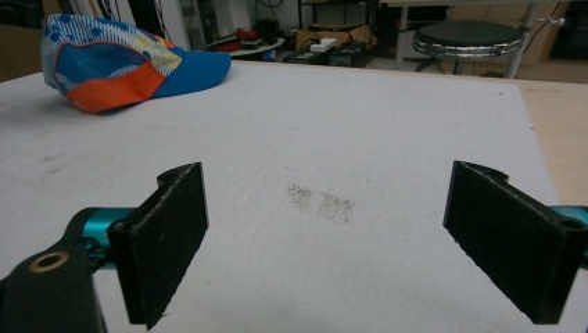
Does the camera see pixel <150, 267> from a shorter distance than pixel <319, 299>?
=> yes
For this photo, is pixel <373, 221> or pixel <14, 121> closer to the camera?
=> pixel <373, 221>
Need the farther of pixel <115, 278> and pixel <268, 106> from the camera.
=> pixel <268, 106>
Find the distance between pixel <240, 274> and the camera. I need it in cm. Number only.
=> 16.5
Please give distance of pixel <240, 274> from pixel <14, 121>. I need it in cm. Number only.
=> 40.0
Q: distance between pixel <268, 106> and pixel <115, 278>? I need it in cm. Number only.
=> 24.2
